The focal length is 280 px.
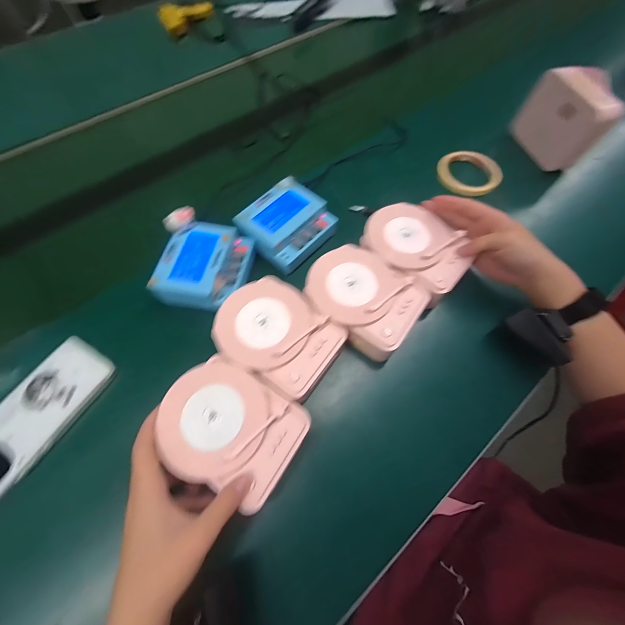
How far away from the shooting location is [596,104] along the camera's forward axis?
392mm

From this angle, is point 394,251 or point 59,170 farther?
point 59,170

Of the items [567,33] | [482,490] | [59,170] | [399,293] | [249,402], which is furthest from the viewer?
[567,33]

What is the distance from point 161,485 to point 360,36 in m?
1.143

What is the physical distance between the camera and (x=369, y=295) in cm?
32.3

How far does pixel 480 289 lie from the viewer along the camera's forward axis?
374 mm

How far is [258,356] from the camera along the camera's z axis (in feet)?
0.961

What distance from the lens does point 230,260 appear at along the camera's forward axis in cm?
35.4

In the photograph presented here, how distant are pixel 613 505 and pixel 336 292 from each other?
309mm

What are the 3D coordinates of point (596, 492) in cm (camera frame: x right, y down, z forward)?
(26.2, 16.6, 25.9)

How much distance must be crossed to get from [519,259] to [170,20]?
3.238 feet

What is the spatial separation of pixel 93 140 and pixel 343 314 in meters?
0.853

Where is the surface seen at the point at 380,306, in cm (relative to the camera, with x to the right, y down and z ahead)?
(7.6, -0.7, 31.5)

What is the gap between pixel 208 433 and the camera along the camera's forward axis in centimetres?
25.9

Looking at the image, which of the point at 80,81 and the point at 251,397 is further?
the point at 80,81

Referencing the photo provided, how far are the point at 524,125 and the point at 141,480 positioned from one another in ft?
2.472

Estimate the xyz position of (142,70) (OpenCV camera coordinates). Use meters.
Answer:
(-0.450, -0.644, 0.747)

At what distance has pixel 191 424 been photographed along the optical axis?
10.22 inches

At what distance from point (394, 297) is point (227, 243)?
217 mm

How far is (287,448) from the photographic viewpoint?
262 mm

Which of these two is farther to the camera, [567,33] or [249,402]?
[567,33]

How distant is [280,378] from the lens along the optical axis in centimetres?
28.7

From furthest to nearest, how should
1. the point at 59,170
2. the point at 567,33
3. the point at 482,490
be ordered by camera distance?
the point at 567,33 > the point at 59,170 > the point at 482,490
